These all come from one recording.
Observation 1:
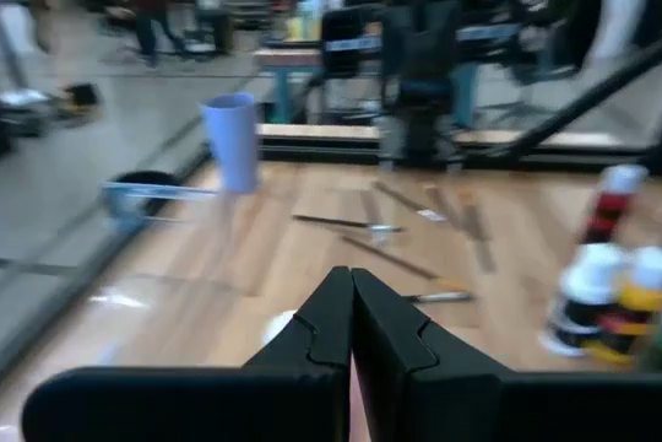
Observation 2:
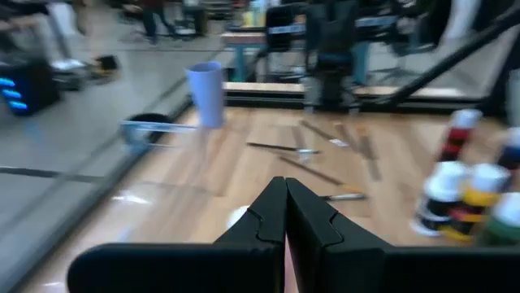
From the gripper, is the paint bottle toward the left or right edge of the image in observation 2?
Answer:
right
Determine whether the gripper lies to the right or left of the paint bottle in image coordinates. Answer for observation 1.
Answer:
left
